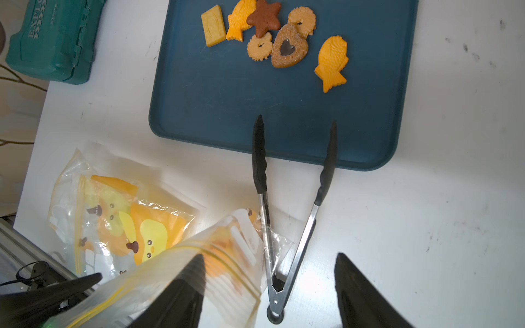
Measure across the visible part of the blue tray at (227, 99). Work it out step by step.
Physical size ≈ 38.8 cm
Edges: (159, 52), (406, 88)
Apparent size = sqrt((406 - 159)^2 + (88 - 52)^2) = 250 px
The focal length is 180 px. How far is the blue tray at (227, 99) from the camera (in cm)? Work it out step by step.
Distance = focal length * physical size / apparent size = 180 * 38.8 / 250 = 27.9 cm
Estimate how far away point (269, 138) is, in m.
0.26
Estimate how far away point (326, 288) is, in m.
0.23
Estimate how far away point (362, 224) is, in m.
0.23
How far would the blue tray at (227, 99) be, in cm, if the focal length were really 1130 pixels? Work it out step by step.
Distance = focal length * physical size / apparent size = 1130 * 38.8 / 250 = 175.4 cm
